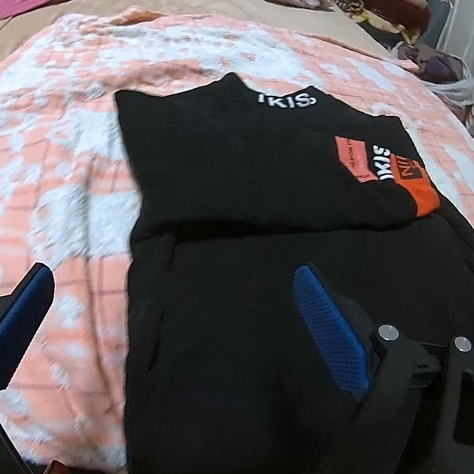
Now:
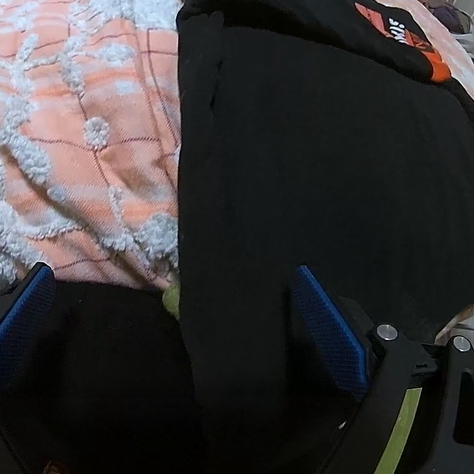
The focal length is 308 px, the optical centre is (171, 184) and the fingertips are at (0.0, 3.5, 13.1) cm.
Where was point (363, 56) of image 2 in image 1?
[335, 230]
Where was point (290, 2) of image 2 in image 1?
[249, 197]
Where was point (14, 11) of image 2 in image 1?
out of view
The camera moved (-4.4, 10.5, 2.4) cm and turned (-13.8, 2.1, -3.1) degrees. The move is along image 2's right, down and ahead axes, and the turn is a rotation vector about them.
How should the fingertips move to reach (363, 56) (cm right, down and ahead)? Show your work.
In image 1: (335, 230)
Lens distortion: too large to triangulate
Estimated depth ≈ 22.0 cm
Right of the camera ≈ 17.3 cm
Down from the camera ≈ -11.6 cm
From the fingertips = (right, down, depth) − fingertips = (17.3, -11.6, 22.0) − (0.0, 3.5, 13.1) = (17.3, -15.1, 8.9) cm
Is that point where the fingertips would close? no
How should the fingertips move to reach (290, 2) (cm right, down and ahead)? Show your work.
In image 1: (249, 197)
Lens distortion: too large to triangulate
Estimated depth ≈ 20.8 cm
Right of the camera ≈ 9.8 cm
Down from the camera ≈ -15.1 cm
From the fingertips = (right, down, depth) − fingertips = (9.8, -15.1, 20.8) − (0.0, 3.5, 13.1) = (9.8, -18.6, 7.7) cm
Is that point where the fingertips would close? no
